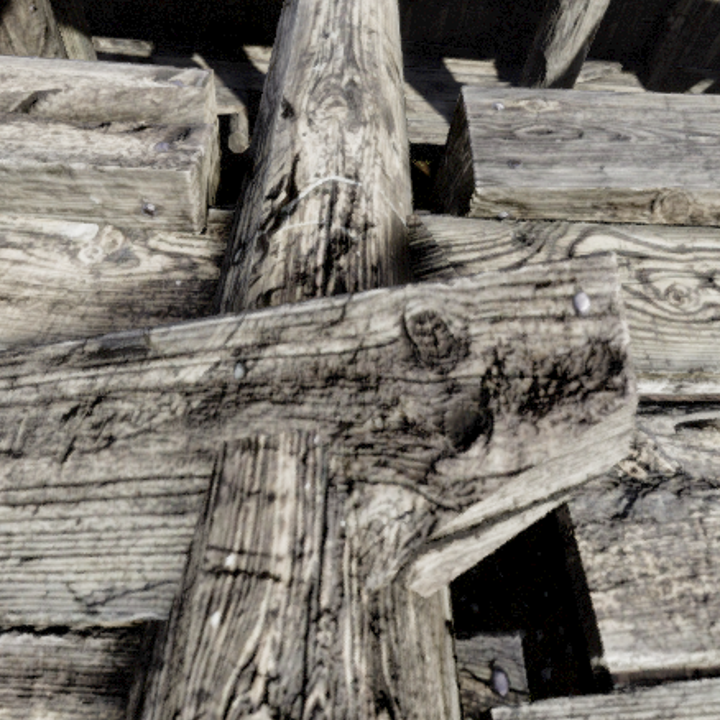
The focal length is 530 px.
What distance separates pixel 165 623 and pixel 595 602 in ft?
1.84

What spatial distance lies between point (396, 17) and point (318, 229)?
1.20 m

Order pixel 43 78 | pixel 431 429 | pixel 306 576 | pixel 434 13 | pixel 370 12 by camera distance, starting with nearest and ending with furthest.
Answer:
1. pixel 306 576
2. pixel 431 429
3. pixel 43 78
4. pixel 370 12
5. pixel 434 13

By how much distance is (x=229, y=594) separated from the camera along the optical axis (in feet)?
2.06

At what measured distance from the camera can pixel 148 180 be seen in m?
1.05

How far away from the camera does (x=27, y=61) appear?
124 centimetres

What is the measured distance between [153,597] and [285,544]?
192 mm

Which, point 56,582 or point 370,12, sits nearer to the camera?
point 56,582

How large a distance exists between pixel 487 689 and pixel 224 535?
413 millimetres

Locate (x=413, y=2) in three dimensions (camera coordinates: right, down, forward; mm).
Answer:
(725, -4793, 6593)

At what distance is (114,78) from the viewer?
1.20 metres

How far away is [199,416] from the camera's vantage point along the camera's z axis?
768 mm

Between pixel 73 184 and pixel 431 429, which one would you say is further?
pixel 73 184

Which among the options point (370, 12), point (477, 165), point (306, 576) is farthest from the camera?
point (370, 12)

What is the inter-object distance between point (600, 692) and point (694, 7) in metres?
8.74

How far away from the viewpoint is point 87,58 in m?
4.90

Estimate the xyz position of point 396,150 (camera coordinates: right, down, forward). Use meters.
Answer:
(0.09, -0.49, 1.19)

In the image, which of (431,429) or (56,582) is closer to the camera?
(431,429)

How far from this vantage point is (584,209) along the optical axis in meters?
1.09

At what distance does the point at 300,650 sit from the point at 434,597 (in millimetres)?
207

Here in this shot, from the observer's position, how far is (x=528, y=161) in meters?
1.08

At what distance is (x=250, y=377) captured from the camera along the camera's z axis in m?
0.76

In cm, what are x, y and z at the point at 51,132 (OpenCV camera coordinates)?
(-63, -47, 109)
